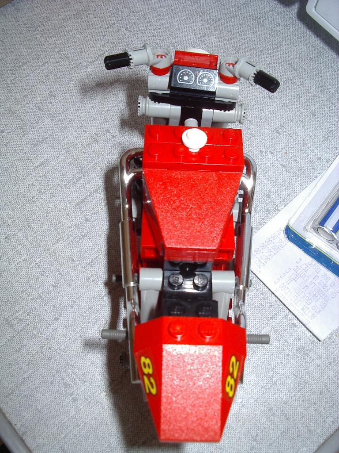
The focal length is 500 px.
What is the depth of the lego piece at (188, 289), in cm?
15.6
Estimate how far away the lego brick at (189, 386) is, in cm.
13.7
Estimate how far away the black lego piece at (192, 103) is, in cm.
18.3
